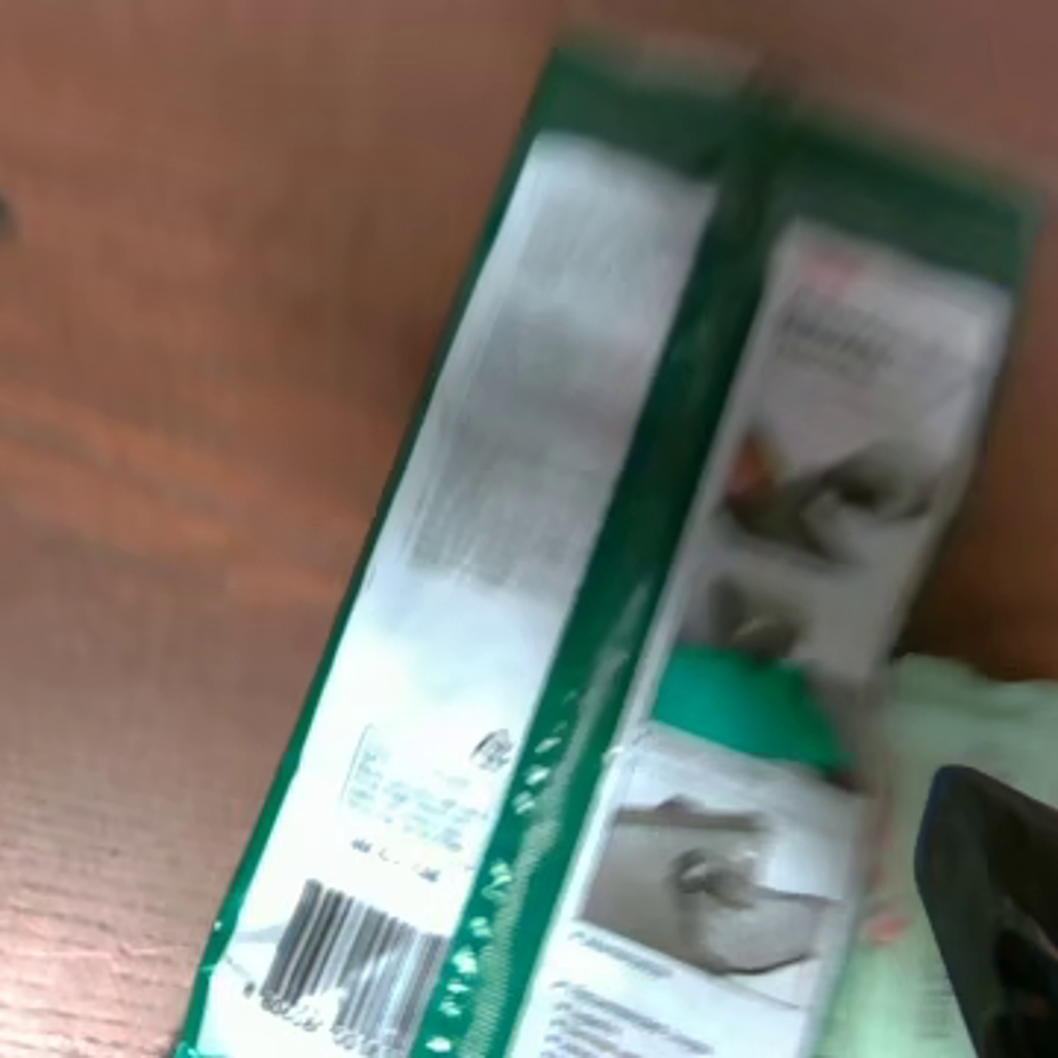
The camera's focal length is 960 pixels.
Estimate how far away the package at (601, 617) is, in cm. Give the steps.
Real size ≈ 11.2 cm
Edge pixels: (374, 529), (827, 704)
Apparent size = sqrt((827 - 374)^2 + (704 - 529)^2) = 486 px
Distance from the camera = focal length * real size / apparent size = 960 * 11.2 / 486 = 22.1 cm
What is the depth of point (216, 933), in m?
0.223
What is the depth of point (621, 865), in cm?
21.6
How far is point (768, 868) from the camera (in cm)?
21.0
